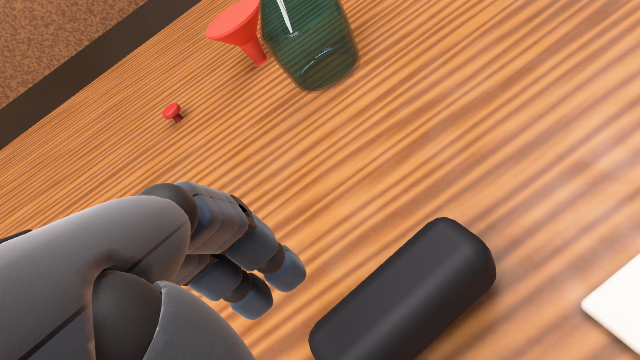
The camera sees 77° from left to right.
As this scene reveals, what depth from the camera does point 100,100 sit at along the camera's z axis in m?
0.97

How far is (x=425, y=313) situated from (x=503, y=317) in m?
0.06

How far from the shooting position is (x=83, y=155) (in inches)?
30.98

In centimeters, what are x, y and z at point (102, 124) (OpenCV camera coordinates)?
(-45.7, -11.7, 85.2)

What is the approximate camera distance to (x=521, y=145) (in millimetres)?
334

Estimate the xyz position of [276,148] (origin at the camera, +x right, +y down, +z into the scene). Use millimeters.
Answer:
(-53, -39, 496)

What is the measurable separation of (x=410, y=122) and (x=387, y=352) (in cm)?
24.5

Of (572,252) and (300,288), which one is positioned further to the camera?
(300,288)

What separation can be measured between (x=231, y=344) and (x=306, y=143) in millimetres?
406

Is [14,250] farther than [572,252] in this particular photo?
No

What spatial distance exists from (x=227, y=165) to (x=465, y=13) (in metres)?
0.35

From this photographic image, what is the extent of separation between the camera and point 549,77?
0.37 metres

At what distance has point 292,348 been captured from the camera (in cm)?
31.2

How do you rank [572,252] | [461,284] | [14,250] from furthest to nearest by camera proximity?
[572,252]
[461,284]
[14,250]

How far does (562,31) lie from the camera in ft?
1.30

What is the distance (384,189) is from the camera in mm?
372

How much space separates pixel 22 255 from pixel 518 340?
262 millimetres

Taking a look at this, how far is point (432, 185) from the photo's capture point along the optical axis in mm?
350

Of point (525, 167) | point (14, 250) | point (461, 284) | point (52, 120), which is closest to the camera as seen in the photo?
point (14, 250)

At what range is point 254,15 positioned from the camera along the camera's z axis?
602 mm

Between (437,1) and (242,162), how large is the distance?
33.6 cm

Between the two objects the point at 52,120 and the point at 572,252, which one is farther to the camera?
the point at 52,120

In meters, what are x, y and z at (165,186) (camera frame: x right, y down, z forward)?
(-0.043, 0.002, 0.113)
